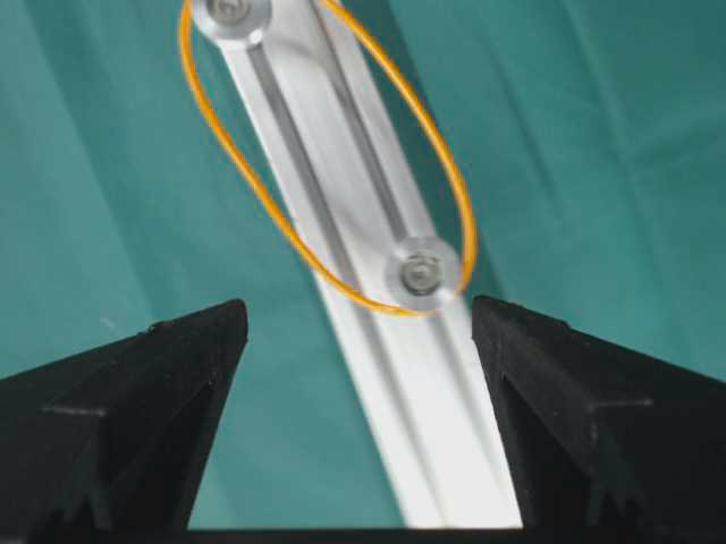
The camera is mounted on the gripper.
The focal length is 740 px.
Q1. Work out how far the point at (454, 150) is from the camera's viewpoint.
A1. 35.5 centimeters

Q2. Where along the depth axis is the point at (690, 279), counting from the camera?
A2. 35.8 centimeters

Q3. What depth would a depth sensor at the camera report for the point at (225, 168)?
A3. 36.1 centimeters

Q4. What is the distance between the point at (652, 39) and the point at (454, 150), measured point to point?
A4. 10.6 centimeters

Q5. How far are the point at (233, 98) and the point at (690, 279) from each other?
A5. 23.9 centimeters

